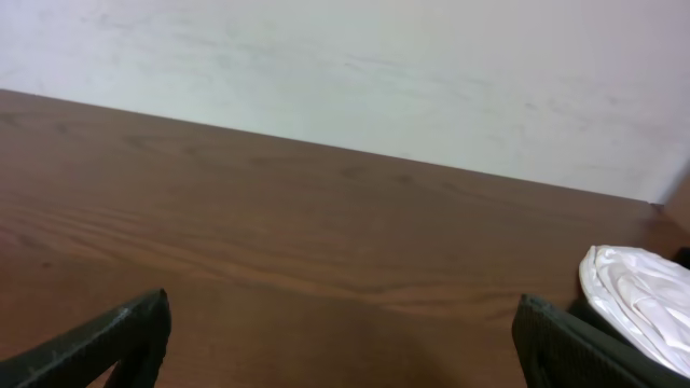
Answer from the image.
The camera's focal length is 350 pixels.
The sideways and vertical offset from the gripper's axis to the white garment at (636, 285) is 30.4 cm right and 16.5 cm down.
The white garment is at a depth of 35.9 cm.
